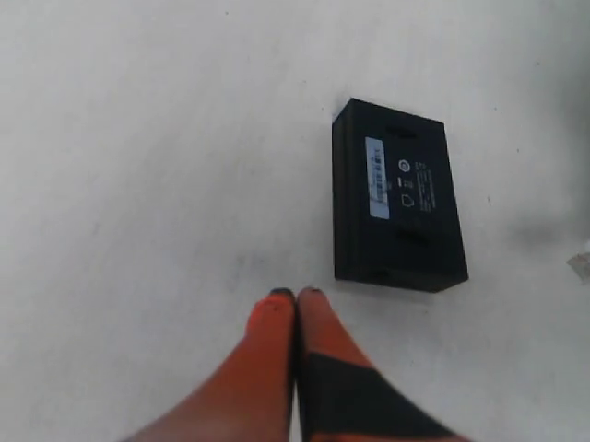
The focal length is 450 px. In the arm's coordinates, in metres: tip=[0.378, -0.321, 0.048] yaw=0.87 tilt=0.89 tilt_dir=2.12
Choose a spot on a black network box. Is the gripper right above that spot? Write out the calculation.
Black network box: pixel (396, 218)
Where the gripper would land: (238, 353)
Offset right in the picture: about 0.059 m
Offset up in the picture: about 0.055 m
Picture right, in the arm's axes = (cos(yaw), sin(yaw)) = (cos(0.87), sin(0.87)) = (0.645, 0.764)
Picture up, in the arm's axes = (-sin(yaw), cos(yaw)) = (-0.764, 0.645)
Move = offset right * picture right + offset up * picture up = 0.059 * (0.645, 0.764) + 0.055 * (-0.764, 0.645) = (-0.004, 0.081) m
New position = tip + move = (0.378, -0.321) + (-0.004, 0.081) = (0.374, -0.240) m
Distance to move = sqrt((-0.004)^2 + 0.081^2) = 0.081 m
Lined up (within 0.02 m)? 0.081 >= 0.02, so no
